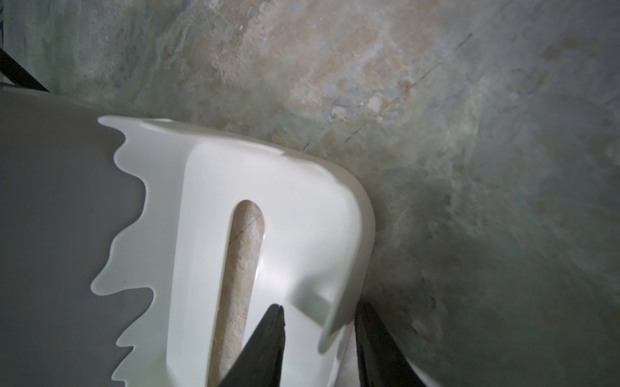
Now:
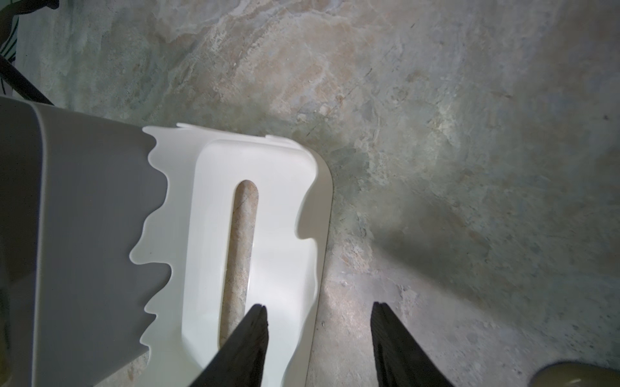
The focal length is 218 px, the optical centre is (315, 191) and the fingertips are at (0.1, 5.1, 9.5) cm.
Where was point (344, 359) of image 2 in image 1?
out of view
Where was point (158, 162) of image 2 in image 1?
[130, 165]
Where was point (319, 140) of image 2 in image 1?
[366, 150]
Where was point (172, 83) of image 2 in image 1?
[161, 54]
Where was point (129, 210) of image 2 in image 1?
[94, 222]
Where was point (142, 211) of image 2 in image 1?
[111, 224]
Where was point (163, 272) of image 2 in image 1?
[142, 298]
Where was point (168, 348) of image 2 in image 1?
[151, 381]
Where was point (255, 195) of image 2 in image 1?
[263, 221]
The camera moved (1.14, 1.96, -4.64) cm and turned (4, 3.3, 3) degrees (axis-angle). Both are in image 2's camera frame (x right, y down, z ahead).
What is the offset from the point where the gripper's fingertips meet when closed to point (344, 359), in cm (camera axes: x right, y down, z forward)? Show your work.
Match in image 1: out of view, so can't triangulate
Depth by eye: about 13.6 cm
Right of the camera: about 1.8 cm
Down from the camera: about 9.8 cm
Offset = (right, down, depth) - fingertips = (1.8, 9.8, 13.6) - (0.1, 5.1, 9.5) = (1.7, 4.7, 4.1) cm
If I closed now, would that point be between the fingertips? no
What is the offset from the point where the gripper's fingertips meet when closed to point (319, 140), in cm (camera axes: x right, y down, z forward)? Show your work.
Match in image 1: (366, 150)
Lens distortion: small
Without the rotation = (366, 150) rotated by (-4, -3.3, -3) degrees = (351, 164)
Shift in x = 351 - 319 = 32 px
Pixels from centre = 351 - 315 = 36 px
Depth = (focal length * move right - pixels from centre * move ahead) / shift = (218 * 1.14 - 36 * (-4.64)) / 32 = (248.52 - (-167.04)) / 32 = 415.56 / 32 = 13.0 cm
Right of the camera: about 0.3 cm
Down from the camera: about -2.8 cm
Offset = (right, down, depth) - fingertips = (0.3, -2.8, 13.0) - (0.1, 5.1, 9.5) = (0.2, -7.9, 3.5) cm
If I closed now, would that point be between the fingertips? no
